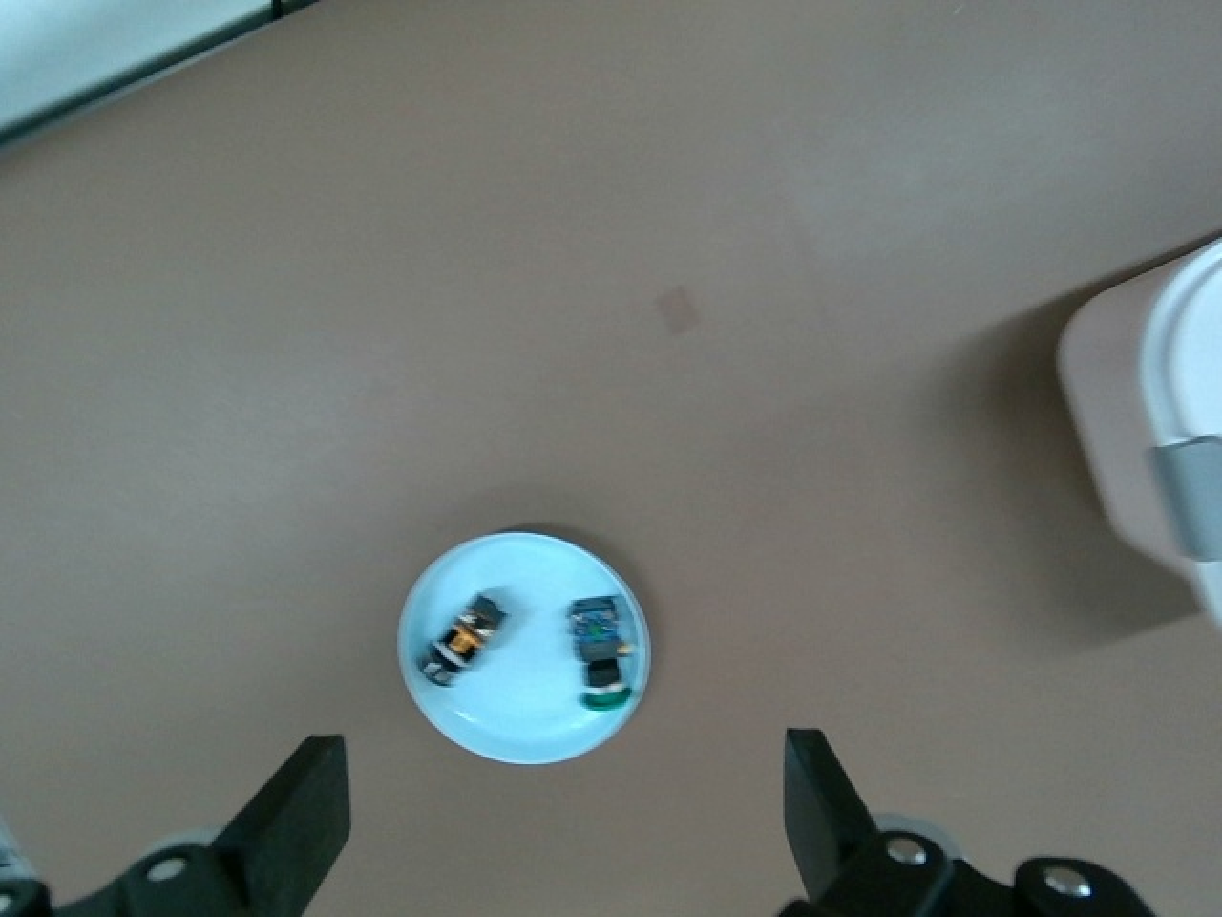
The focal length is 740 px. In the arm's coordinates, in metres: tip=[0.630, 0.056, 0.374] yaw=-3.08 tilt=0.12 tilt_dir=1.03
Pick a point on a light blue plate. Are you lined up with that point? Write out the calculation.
Light blue plate: pixel (516, 711)
Going straight down, the gripper lands at: (638, 454)
Error right in the image ≈ -0.098 m
Error up in the image ≈ -0.201 m
Image right, in the arm's axes = (cos(yaw), sin(yaw)) = (cos(-3.08), sin(-3.08)) = (-0.998, -0.062)
Image up, in the arm's axes = (-sin(yaw), cos(yaw)) = (0.062, -0.998)
Move = error right · image right + error up · image up = -0.098 · (-0.998, -0.062) + (-0.201) · (0.062, -0.998) = (0.085, 0.207) m
Goal = tip + move = (0.630, 0.056) + (0.085, 0.207) = (0.715, 0.263) m
Distance to move = √(0.085² + 0.207²) = 0.224 m
Lined up (within 0.02 m)? 0.224 ≥ 0.02, so no
